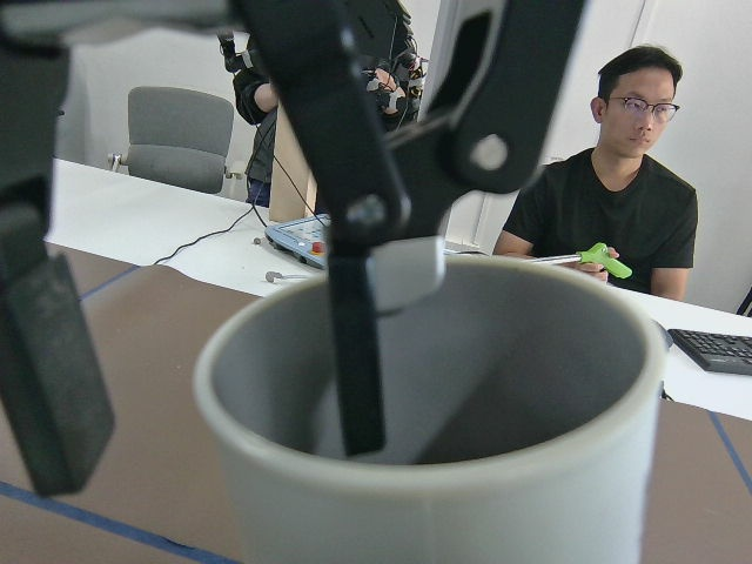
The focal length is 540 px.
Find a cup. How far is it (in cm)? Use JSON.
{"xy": [523, 370], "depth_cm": 14.6}
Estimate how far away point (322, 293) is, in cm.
13.8
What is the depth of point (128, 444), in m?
0.470
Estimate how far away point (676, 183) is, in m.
1.395
